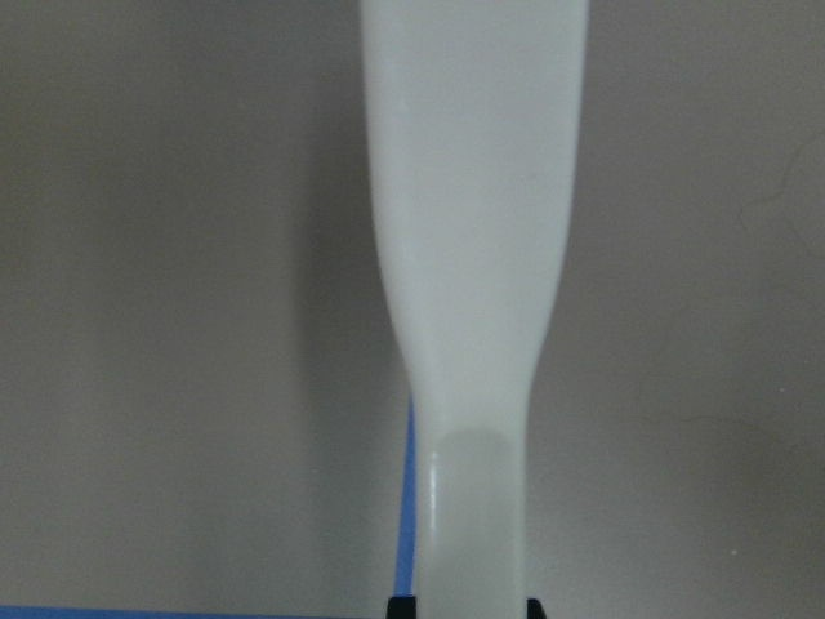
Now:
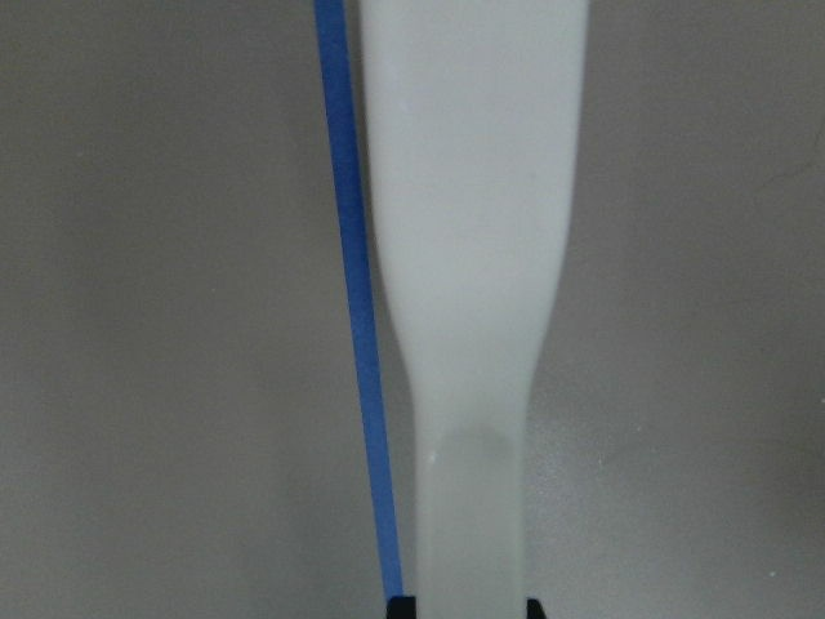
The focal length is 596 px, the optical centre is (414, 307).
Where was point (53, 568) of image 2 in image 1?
[116, 480]
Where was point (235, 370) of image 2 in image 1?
[328, 304]
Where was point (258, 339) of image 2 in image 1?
[353, 279]
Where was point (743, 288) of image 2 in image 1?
[735, 283]
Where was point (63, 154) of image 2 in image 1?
[237, 107]
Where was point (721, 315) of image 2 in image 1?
[718, 304]
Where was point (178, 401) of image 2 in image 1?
[274, 327]
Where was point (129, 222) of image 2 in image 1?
[274, 168]
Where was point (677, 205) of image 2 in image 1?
[691, 211]
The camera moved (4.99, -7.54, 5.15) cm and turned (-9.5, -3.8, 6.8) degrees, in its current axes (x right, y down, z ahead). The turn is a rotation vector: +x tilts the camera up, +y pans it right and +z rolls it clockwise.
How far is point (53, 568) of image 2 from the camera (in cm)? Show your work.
Same point in image 1: (116, 480)
Lens distortion: small
Corrected for the turn = (116, 480) rotated by (9.5, 3.8, -6.8) degrees = (189, 403)
Disparity in y = 403 - 568 = -165 px
Pixels from centre = 403 - 307 = 96 px
Depth = (focal length * move down - pixels from centre * move ahead) / disparity = (596 * (-7.54) - 96 * 5.15) / (-165) = (-4493.84 - 494.4) / (-165) = -4988.24 / (-165) = 30.2 cm
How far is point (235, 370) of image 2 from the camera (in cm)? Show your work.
Same point in image 1: (328, 304)
Lens distortion: small
Corrected for the turn = (328, 304) rotated by (9.5, 3.8, -6.8) degrees = (362, 213)
Disparity in y = 213 - 370 = -157 px
Pixels from centre = 213 - 307 = -94 px
Depth = (focal length * move down - pixels from centre * move ahead) / disparity = (596 * (-7.54) - (-94) * 5.15) / (-157) = (-4493.84 - (-484.1)) / (-157) = -4009.74 / (-157) = 25.5 cm
